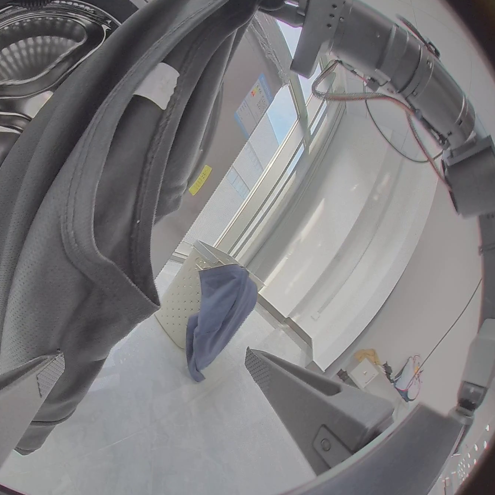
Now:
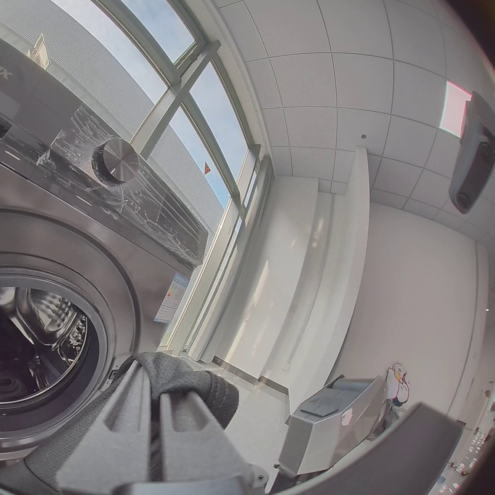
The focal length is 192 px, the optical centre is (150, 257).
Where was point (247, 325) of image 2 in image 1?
[288, 261]
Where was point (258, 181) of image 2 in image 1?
[329, 111]
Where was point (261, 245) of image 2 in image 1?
[320, 180]
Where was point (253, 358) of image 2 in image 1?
[286, 296]
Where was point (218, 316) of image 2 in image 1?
[261, 242]
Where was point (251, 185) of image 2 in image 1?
[320, 112]
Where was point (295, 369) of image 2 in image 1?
[324, 321]
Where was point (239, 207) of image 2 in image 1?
[304, 131]
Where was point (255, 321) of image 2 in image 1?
[297, 259]
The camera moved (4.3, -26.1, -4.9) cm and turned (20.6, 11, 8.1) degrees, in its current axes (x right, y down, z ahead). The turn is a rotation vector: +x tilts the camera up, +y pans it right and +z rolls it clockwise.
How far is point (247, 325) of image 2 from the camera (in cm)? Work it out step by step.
Match in image 1: (288, 261)
Lens distortion: too large to triangulate
Depth ~ 210.0 cm
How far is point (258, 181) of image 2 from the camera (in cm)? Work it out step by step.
Match in image 1: (329, 111)
Lens distortion: too large to triangulate
Depth ~ 224.1 cm
